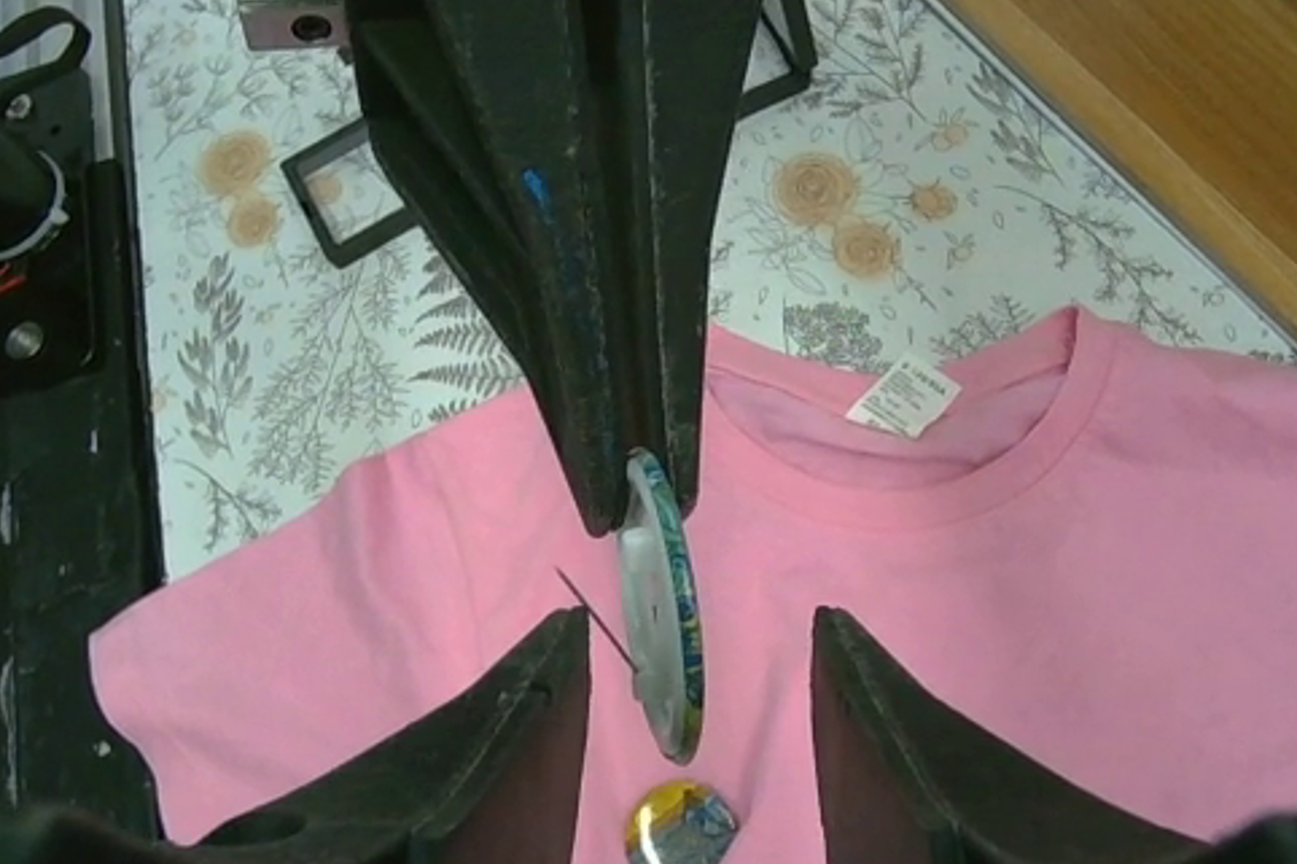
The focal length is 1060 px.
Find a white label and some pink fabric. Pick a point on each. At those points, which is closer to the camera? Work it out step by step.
White label: at (913, 391), depth ≈ 45.0 cm
Pink fabric: at (1236, 590), depth ≈ 40.9 cm
Compare the depths: 40.9 < 45.0
Answer: pink fabric
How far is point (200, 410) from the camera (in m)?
0.503
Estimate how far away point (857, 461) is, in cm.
44.6
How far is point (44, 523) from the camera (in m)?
0.497
